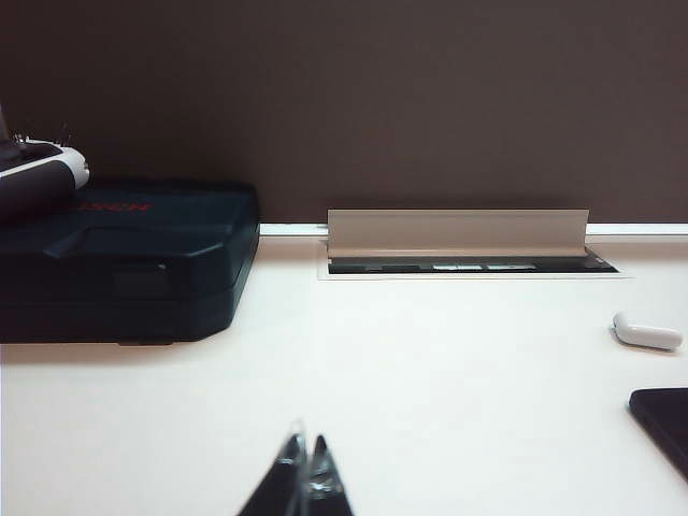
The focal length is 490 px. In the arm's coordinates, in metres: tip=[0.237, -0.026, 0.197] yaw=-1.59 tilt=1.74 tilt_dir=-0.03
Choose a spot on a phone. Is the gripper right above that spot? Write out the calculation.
Phone: at (667, 425)
Where the gripper would land: below the picture
Offset right in the picture ≈ 0.231 m
Offset up in the picture ≈ 0.216 m
Picture right, in the arm's axes = (cos(yaw), sin(yaw)) = (cos(-1.59), sin(-1.59)) = (-0.019, -1.000)
Picture up, in the arm's axes = (-sin(yaw), cos(yaw)) = (1.000, -0.019)
Move = offset right · picture right + offset up · picture up = 0.231 · (-0.019, -1.000) + 0.216 · (1.000, -0.019) = (0.212, -0.235) m
New position = tip + move = (0.237, -0.026) + (0.212, -0.235) = (0.449, -0.261) m
Length of the move = √(0.212² + (-0.235)²) = 0.316 m
Lined up (within 0.02 m)? 0.316 ≥ 0.02, so no
